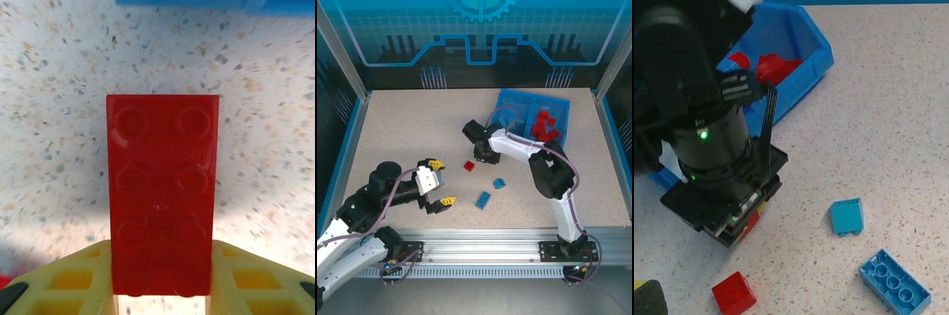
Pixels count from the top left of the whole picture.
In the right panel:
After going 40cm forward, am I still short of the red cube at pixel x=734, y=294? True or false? False
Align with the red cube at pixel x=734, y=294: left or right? Measured against the claw, the red cube at pixel x=734, y=294 lies left.
